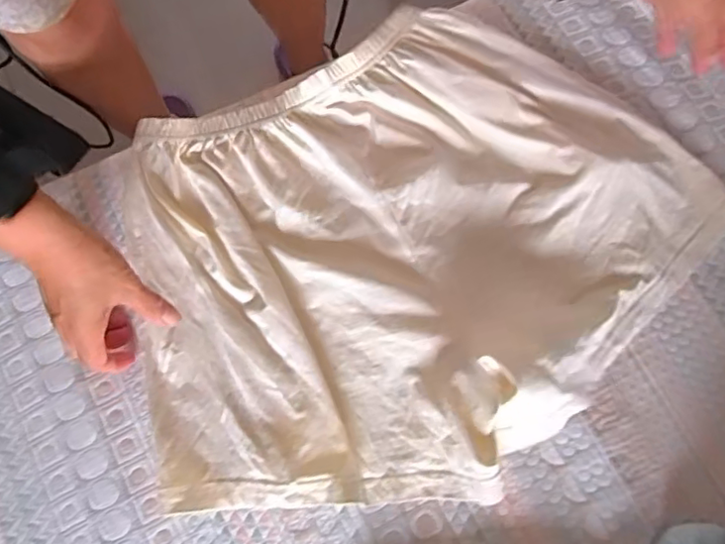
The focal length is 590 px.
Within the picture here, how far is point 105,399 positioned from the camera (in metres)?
0.47

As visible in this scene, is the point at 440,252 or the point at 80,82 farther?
the point at 80,82

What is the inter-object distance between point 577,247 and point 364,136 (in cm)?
20.0

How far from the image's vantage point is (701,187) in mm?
497

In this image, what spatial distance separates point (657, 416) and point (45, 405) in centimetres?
48.4

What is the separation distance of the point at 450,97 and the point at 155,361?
13.02 inches

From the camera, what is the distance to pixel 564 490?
0.47 meters

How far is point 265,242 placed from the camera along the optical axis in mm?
482

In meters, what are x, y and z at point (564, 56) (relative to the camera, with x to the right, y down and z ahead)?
(0.181, -0.196, 0.527)

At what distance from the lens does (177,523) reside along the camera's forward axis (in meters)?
0.46

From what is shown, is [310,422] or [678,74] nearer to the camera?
[310,422]

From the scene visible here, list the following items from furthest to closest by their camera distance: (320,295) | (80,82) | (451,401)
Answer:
(80,82) > (320,295) > (451,401)

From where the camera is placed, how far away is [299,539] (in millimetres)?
459

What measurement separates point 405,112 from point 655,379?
29.5 centimetres

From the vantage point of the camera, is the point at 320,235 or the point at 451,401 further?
the point at 320,235

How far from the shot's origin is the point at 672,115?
20.45 inches

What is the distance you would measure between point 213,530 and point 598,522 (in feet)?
0.95

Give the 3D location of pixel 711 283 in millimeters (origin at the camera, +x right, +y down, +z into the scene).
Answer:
(283, 7, 494)

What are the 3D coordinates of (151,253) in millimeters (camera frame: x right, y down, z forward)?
(-179, -18, 492)

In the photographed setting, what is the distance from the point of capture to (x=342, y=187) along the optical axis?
495 millimetres

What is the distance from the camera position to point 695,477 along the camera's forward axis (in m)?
0.47

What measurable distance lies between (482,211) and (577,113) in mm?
120

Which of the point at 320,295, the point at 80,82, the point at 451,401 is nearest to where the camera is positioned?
the point at 451,401
